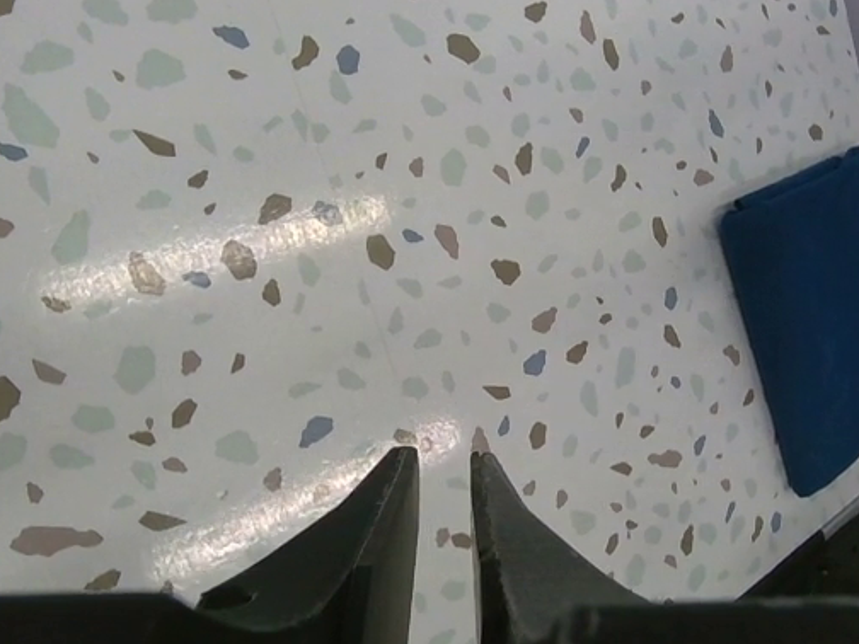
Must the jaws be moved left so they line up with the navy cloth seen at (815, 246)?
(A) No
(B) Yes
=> A
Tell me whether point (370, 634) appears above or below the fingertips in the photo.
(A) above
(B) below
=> B
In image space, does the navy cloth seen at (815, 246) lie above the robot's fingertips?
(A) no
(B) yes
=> B
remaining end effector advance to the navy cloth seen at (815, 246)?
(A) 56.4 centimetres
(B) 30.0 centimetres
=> B
